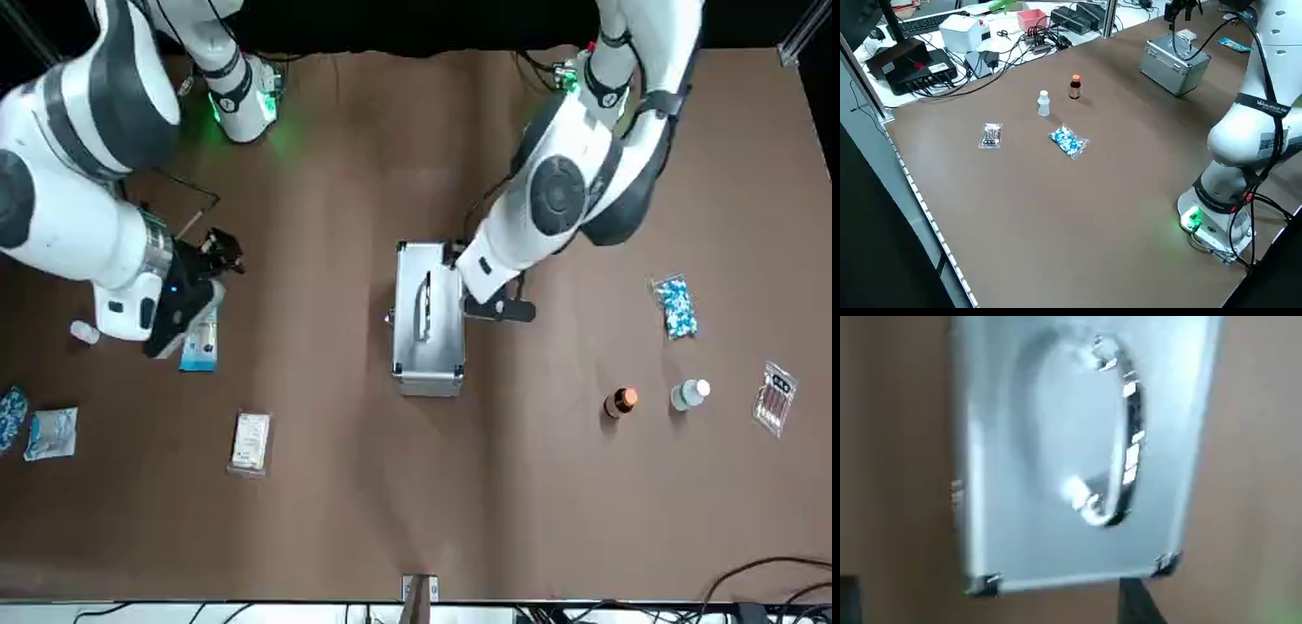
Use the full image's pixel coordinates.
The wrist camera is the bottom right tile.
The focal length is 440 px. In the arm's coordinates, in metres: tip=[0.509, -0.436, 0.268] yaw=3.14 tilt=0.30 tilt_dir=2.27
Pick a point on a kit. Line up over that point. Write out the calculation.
Kit: pixel (1087, 390)
Spot straight below the gripper: (965, 456)
Error right in the image ≈ 0.073 m
Error up in the image ≈ 0.039 m
Image right, in the arm's axes = (cos(yaw), sin(yaw)) = (cos(3.14), sin(3.14)) = (-1.000, 0.002)
Image up, in the arm's axes = (-sin(yaw), cos(yaw)) = (-0.002, -1.000)
Move = error right × image right + error up × image up = 0.073 × (-1.000, 0.002) + 0.039 × (-0.002, -1.000) = (-0.073, -0.039) m
Target = tip + move = (0.509, -0.436) + (-0.073, -0.039) = (0.436, -0.475) m
Distance to move = √((-0.073)² + (-0.039)²) = 0.083 m
Lined up already (within 0.02 m)? 0.083 ≥ 0.02, so no
